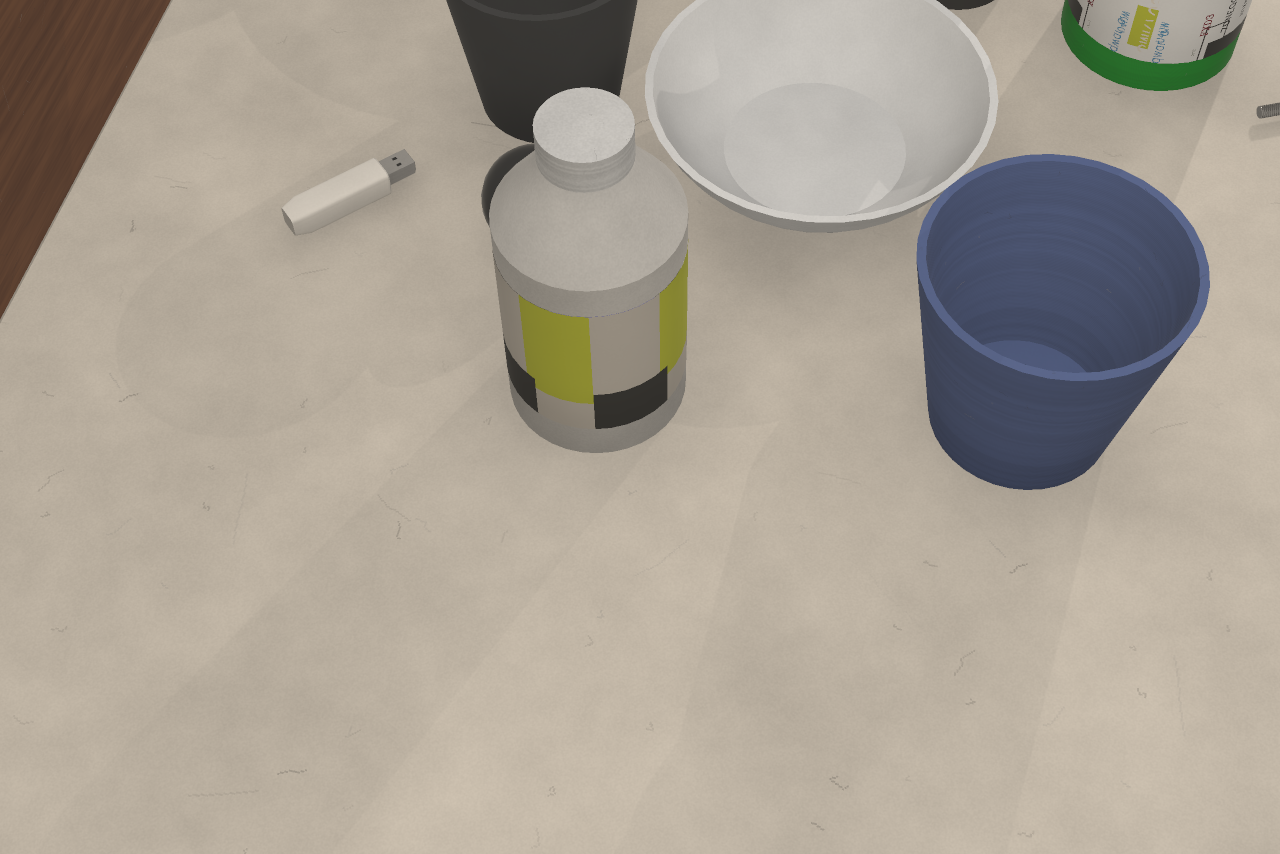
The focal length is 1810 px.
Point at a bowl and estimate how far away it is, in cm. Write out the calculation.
Position in the image: (821, 106)
Edge pixels: (649, 116), (995, 116)
Span in the image = 995 - 649 = 346 px
Physical span: about 12.5 cm
Depth = focal length * physical span / span in the image = 1810 * 12.5 / 346 = 65.4 cm
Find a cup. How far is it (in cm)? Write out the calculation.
Position in the image: (1051, 305)
Edge pixels: (936, 438), (1131, 175)
Span in the image = sqrt((1131 - 936)^2 + (438 - 175)^2) = 327 px
Physical span: about 10.7 cm
Depth = focal length * physical span / span in the image = 1810 * 10.7 / 327 = 59.2 cm
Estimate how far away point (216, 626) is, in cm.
58.7
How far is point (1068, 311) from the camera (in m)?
0.62
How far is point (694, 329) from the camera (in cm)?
65.1
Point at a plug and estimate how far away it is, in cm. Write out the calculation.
Position in the image: (346, 193)
Edge pixels: (286, 223), (412, 160)
Span in the image = sqrt((412 - 286)^2 + (223 - 160)^2) = 141 px
Physical span: about 5.4 cm
Depth = focal length * physical span / span in the image = 1810 * 5.4 / 141 = 69.3 cm
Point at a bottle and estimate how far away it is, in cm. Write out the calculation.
Position in the image: (592, 278)
Edge pixels: (495, 270), (687, 270)
Span in the image = 687 - 495 = 192 px
Physical span: about 6.0 cm
Depth = focal length * physical span / span in the image = 1810 * 6.0 / 192 = 56.6 cm
